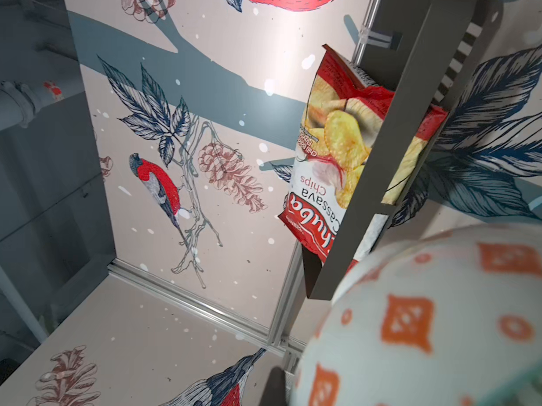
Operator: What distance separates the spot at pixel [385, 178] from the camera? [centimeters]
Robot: 31
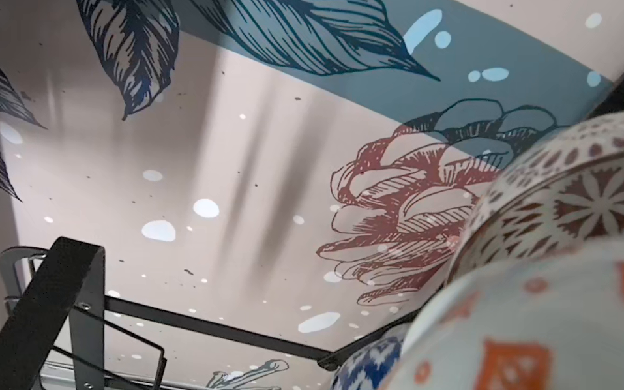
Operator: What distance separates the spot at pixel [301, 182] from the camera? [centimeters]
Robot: 37
